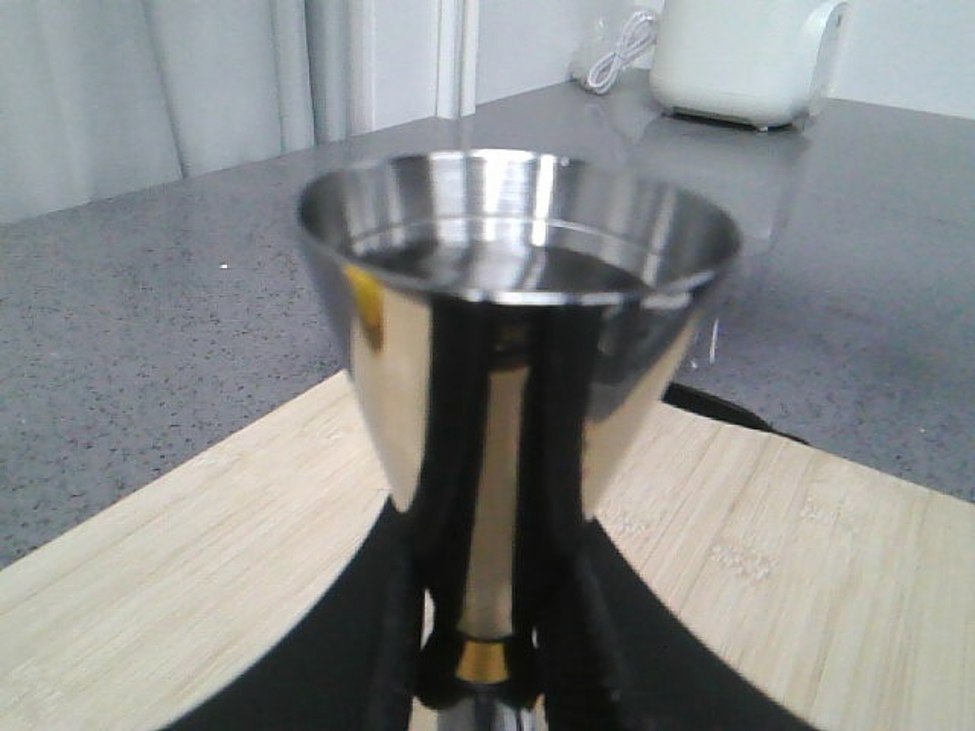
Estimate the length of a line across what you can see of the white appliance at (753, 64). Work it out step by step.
Actual size ~ 21.6 cm
Opposite edges: (652, 64), (832, 64)
Size in the image = 832 - 652 = 180 px
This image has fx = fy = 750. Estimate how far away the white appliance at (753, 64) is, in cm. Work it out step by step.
Depth = focal length * actual size / size in the image = 750 * 21.6 / 180 = 90.0 cm
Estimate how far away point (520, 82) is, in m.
1.024
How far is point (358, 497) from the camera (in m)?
0.273
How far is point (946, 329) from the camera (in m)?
0.467
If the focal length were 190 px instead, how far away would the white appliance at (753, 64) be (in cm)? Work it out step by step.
Depth = focal length * actual size / size in the image = 190 * 21.6 / 180 = 22.8 cm
